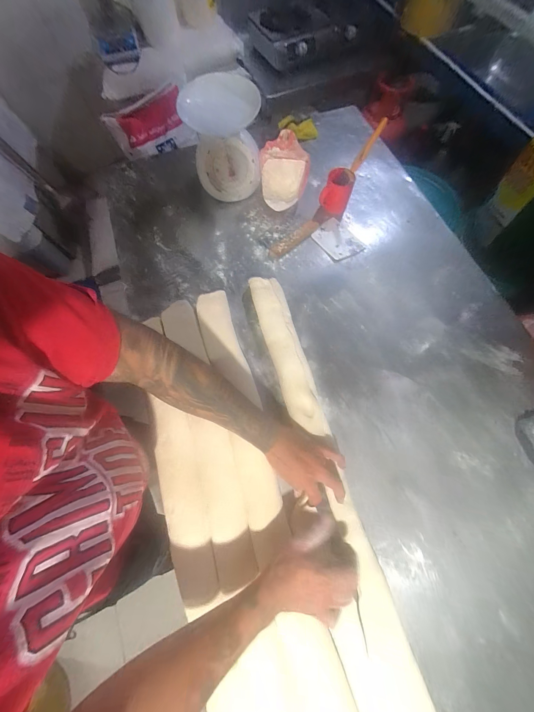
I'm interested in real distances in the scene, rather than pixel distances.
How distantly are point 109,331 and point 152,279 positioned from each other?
43.3 centimetres

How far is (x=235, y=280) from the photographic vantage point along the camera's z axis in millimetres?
671

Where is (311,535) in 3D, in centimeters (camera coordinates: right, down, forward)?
(6.8, 27.7, 41.1)

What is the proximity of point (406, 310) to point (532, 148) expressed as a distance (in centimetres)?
65.6

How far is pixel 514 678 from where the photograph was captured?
0.42 meters

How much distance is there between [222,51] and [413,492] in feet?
6.64

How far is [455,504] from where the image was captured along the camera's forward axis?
49.6cm

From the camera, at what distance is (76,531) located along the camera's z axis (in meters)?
0.24

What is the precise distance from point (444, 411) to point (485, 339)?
0.652ft

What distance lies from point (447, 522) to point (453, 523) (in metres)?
0.01

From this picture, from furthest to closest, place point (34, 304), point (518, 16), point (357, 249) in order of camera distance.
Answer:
point (518, 16), point (357, 249), point (34, 304)

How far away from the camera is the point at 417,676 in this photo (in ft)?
1.35

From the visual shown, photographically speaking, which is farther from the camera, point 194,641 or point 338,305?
point 338,305

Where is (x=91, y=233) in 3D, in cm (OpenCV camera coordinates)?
(-106.0, -73.8, 160.5)

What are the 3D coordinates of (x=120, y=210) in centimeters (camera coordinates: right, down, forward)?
(-41.9, -41.7, 76.1)

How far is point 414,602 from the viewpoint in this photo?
447 millimetres

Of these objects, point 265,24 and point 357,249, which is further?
point 265,24

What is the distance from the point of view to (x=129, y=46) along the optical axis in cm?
123.2

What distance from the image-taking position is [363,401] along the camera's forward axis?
57.2 centimetres

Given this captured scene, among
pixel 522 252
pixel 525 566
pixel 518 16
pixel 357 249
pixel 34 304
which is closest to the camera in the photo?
pixel 34 304

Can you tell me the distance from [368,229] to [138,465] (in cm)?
75.2

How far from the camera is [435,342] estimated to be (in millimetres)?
600

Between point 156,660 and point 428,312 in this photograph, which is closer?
point 156,660
